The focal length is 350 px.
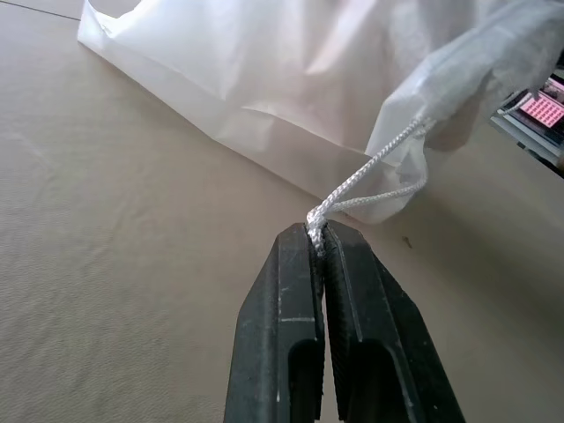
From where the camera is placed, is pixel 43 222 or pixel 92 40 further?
pixel 92 40

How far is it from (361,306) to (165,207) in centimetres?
9.0

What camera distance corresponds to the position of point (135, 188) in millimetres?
130

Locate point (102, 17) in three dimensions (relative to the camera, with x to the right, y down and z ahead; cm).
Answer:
(-8.7, -9.6, 17.0)

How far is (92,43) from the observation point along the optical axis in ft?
0.562

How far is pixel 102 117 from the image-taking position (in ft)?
0.483

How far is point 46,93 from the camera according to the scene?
0.470 ft

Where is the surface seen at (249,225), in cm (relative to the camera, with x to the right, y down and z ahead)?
(-1.3, 0.5, 14.2)

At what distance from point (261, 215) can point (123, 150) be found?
0.061 m

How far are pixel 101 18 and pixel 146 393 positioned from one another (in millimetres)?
170

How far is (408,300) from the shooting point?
2.58 inches

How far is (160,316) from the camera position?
100mm

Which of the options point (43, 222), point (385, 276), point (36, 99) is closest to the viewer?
point (385, 276)

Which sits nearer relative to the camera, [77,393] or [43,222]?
[77,393]

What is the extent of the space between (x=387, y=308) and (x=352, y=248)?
1.6 centimetres

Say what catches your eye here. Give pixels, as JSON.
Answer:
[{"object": "white cord", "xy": [367, 164]}]

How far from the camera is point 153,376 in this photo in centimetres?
8.9

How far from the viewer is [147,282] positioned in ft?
0.347
